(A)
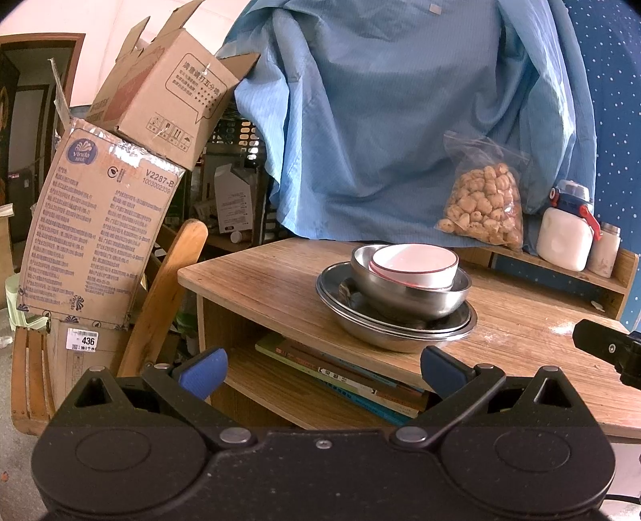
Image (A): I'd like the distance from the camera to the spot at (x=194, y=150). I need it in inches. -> About 18.0 in
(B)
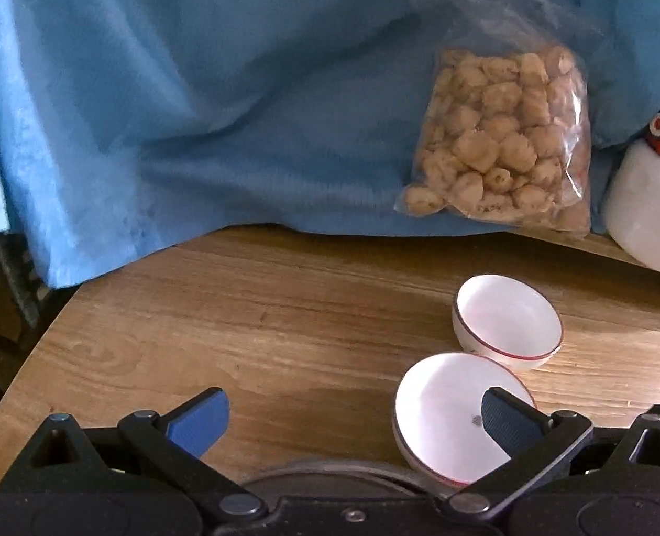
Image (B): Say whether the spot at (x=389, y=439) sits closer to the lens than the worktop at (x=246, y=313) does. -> Yep
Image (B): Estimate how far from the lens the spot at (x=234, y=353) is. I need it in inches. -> About 10.2 in
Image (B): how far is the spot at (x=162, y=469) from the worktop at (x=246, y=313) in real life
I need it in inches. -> About 8.9 in
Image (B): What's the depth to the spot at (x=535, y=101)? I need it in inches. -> About 9.1 in
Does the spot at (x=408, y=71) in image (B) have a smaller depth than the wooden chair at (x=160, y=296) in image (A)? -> Yep
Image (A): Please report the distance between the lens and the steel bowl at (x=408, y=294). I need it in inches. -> About 9.8 in
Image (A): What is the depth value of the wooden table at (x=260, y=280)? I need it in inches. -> About 14.0 in
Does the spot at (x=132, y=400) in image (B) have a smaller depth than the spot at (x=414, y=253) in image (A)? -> Yep
